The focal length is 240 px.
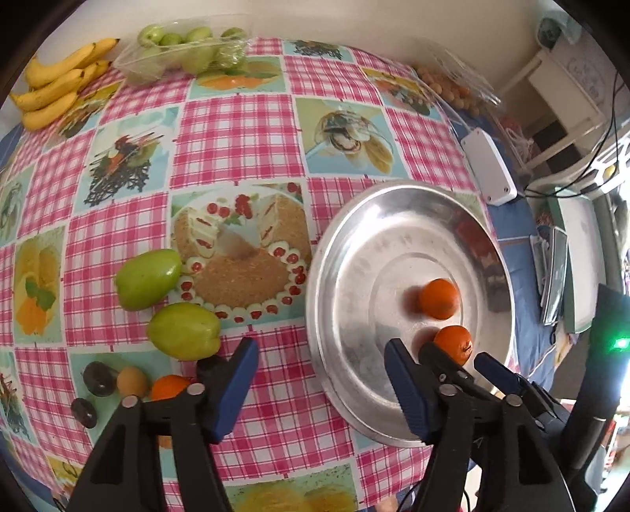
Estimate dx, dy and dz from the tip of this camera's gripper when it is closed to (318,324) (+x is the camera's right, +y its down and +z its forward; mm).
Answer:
(0, -5, 22)

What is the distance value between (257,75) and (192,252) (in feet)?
0.786

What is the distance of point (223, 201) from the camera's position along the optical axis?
0.596 feet

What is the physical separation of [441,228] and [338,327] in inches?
6.00

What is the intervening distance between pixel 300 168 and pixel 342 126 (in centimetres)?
8.4

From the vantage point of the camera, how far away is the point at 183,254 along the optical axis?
167mm

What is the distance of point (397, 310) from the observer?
0.669ft

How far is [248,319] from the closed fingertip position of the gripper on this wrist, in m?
0.066

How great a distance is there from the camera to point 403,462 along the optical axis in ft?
0.565

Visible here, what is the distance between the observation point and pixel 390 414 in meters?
0.175

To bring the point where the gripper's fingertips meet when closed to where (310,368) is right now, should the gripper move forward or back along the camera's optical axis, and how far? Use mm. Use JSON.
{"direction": "forward", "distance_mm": 44}

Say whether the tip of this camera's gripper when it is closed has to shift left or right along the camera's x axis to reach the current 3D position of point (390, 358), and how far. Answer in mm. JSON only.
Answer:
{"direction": "right", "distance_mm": 35}

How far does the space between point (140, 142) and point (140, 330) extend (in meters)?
0.186

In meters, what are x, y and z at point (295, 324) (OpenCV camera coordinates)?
(-0.018, 0.035, 0.179)

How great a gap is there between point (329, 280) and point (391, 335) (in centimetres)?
7.6

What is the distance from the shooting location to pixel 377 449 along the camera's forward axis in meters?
0.171

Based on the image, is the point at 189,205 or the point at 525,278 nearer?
the point at 189,205

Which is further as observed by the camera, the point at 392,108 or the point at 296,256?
the point at 392,108

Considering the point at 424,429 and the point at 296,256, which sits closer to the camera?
the point at 424,429

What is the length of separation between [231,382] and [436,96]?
468 millimetres

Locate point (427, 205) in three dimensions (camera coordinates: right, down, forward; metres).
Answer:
(0.106, -0.071, 0.213)

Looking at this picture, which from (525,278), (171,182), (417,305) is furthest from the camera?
(525,278)

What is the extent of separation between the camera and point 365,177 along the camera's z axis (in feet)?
0.730

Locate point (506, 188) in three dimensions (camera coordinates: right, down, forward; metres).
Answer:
(0.256, -0.122, 0.242)

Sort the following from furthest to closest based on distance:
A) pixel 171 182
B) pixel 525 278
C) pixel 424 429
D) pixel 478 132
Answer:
pixel 525 278
pixel 478 132
pixel 171 182
pixel 424 429

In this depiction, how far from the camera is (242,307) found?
17.2 cm

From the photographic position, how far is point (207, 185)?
7.08 inches
